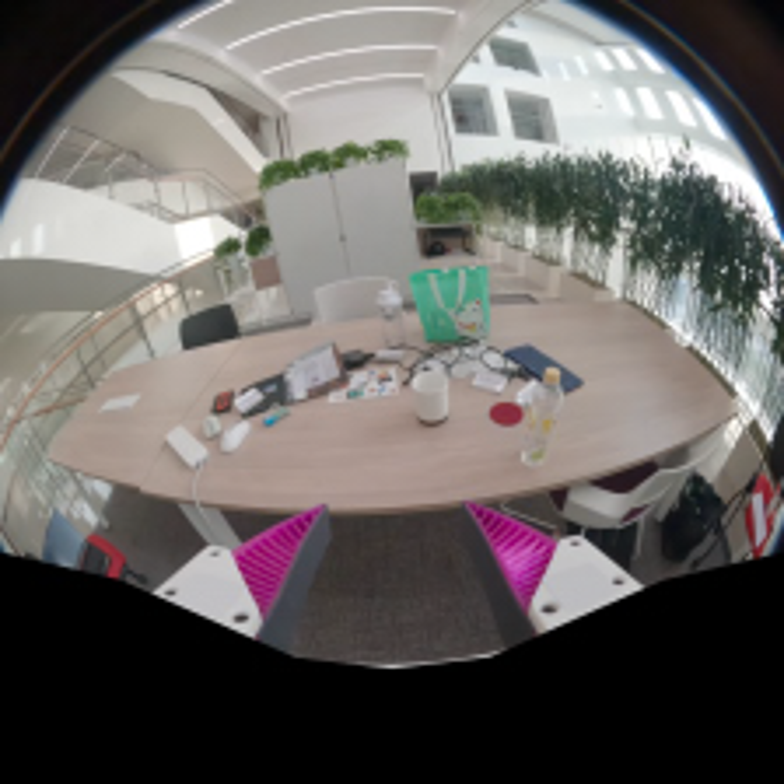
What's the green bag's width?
Maybe 256 mm.
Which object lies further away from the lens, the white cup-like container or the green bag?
The green bag, by depth.
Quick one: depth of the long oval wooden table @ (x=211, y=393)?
Maybe 1042 mm.
